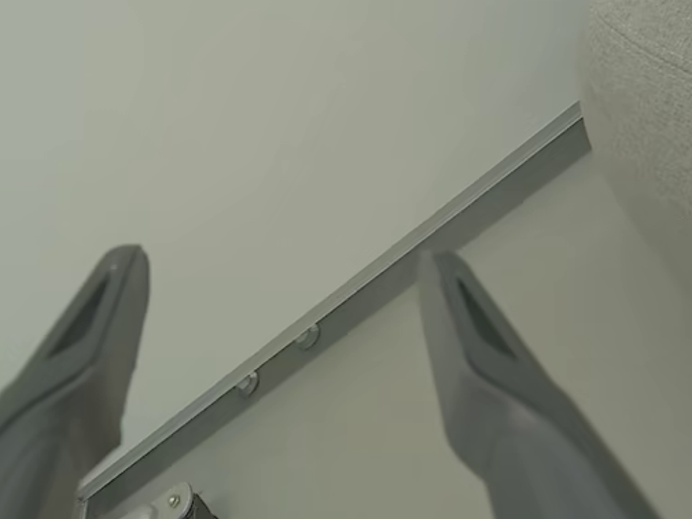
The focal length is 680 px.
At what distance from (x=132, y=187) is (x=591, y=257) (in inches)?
18.28

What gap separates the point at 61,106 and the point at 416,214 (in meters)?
0.393

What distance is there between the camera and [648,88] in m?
0.329

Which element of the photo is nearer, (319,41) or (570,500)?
(570,500)

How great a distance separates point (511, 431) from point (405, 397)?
683 mm

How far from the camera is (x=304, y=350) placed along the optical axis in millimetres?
906

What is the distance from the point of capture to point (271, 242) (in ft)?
2.439

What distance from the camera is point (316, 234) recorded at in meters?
0.749

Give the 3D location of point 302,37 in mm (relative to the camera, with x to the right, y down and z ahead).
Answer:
(-40, -208, 619)

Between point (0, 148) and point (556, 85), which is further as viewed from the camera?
point (556, 85)

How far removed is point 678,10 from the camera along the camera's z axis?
31.4 cm

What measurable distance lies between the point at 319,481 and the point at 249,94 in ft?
1.398

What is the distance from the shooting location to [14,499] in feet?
0.220

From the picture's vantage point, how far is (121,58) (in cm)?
59.2

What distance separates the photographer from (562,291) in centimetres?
69.7

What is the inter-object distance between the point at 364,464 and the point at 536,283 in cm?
25.9

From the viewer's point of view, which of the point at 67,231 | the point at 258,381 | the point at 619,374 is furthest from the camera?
the point at 258,381

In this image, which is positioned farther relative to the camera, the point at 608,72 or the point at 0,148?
the point at 0,148

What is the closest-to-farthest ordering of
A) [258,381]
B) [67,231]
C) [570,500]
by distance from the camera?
1. [570,500]
2. [67,231]
3. [258,381]

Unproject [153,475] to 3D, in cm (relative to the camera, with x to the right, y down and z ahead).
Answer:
(-27.6, 31.0, 95.8)

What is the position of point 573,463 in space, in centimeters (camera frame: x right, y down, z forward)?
(2.3, 2.1, 7.5)

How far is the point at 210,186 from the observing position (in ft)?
2.255

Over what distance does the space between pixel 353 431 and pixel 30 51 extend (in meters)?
0.519
